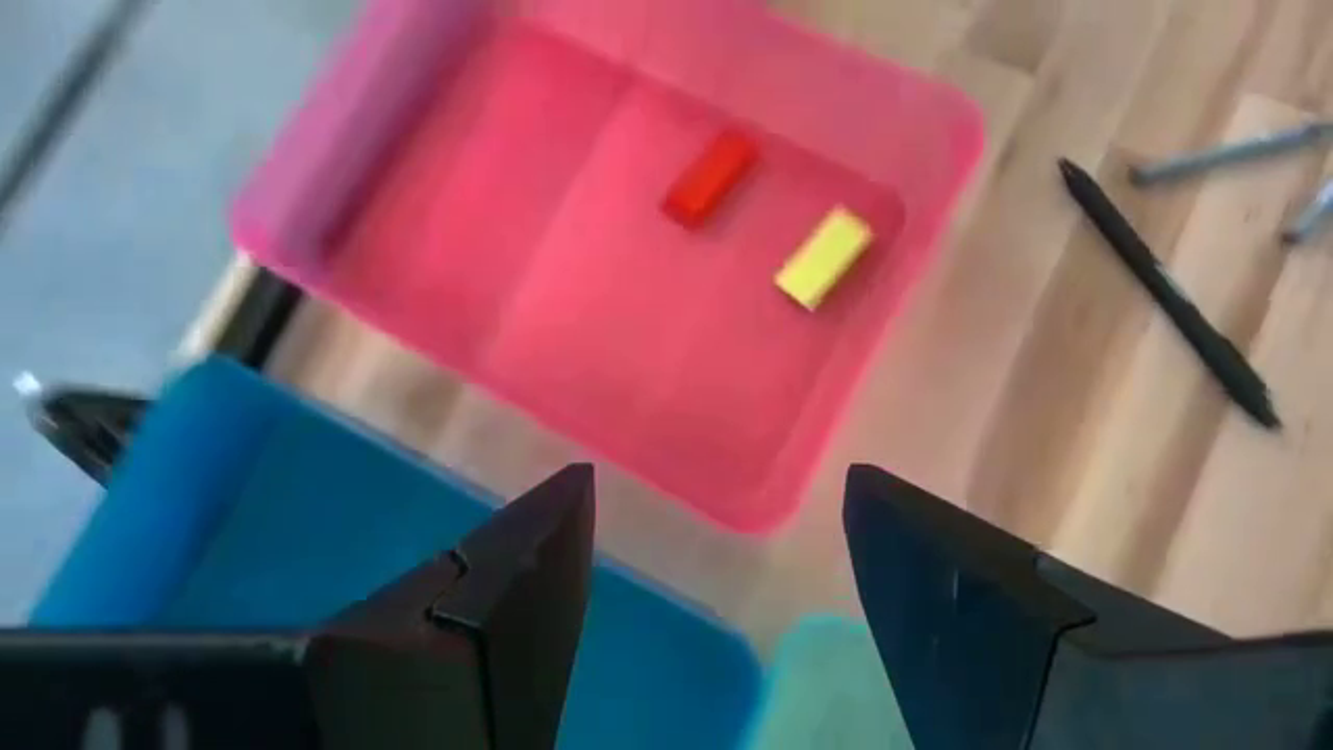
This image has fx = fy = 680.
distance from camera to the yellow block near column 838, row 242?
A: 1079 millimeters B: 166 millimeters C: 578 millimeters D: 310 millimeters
D: 310 millimeters
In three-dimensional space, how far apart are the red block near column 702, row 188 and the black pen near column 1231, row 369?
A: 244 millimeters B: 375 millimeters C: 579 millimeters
A: 244 millimeters
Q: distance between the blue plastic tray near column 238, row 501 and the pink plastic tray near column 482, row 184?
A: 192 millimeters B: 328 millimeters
A: 192 millimeters
